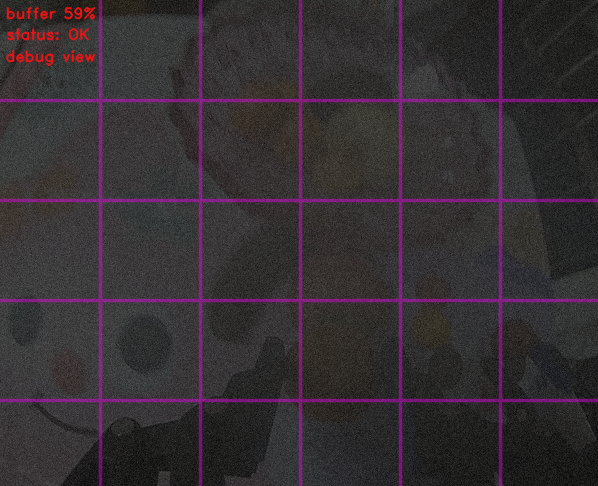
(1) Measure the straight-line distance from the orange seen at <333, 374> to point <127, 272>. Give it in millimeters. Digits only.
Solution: 179
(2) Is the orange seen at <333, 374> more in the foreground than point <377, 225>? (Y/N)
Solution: Y
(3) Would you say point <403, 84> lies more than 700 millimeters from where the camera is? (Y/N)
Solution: N
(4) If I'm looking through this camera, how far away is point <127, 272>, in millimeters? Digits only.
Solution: 212
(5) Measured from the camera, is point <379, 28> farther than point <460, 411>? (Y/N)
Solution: Y
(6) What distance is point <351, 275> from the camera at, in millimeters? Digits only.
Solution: 188
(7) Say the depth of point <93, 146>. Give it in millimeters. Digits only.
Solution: 236
